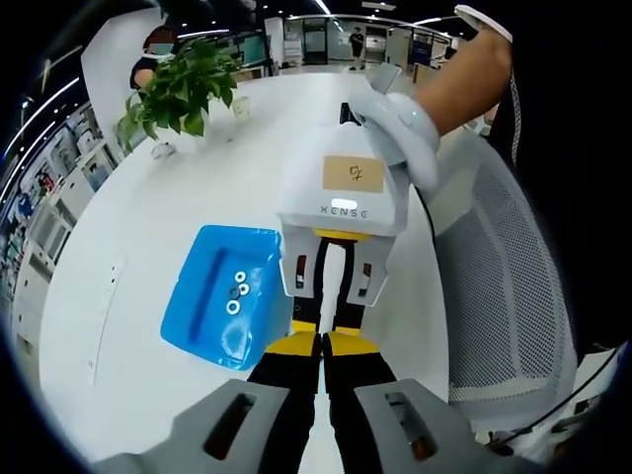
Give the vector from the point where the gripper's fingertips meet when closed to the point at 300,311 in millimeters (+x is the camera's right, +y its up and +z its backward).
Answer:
(-20, -2, -48)

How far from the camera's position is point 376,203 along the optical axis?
83 millimetres

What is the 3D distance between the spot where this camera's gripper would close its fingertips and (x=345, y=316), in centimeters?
4.9

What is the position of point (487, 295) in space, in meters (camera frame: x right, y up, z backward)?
(0.231, -0.080, -0.214)

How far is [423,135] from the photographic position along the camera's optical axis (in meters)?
0.075

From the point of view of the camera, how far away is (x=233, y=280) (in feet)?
0.876

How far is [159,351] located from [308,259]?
0.268m

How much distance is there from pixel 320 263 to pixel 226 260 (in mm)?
185

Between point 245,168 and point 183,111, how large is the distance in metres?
0.262

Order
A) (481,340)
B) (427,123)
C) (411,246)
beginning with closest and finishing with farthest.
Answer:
(427,123) → (481,340) → (411,246)

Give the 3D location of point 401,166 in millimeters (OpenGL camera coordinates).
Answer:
(41, 36, -96)

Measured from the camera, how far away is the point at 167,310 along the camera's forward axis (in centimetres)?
18.6

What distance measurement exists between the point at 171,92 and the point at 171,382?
0.568m

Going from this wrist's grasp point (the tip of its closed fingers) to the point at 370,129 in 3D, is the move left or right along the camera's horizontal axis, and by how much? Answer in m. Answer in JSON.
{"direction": "right", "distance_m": 0.020}

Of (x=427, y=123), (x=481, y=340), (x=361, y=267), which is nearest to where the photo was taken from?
(x=427, y=123)

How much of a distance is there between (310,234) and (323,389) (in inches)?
6.81

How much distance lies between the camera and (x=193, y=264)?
9.32 inches

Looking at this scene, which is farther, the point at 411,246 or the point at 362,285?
the point at 411,246

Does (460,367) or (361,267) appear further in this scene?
(460,367)

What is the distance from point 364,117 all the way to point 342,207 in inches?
1.86

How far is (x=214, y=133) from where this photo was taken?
1.897 ft

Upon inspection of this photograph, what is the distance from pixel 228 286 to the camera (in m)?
0.261

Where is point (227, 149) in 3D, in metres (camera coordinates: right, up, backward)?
(-0.255, 0.241, -0.494)

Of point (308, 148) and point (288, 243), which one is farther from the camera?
point (288, 243)

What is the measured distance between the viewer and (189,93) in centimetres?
30.7

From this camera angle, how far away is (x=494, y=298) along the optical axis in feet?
0.665

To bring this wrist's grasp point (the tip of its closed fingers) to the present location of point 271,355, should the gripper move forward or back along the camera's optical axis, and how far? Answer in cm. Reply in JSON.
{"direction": "back", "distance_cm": 3.7}
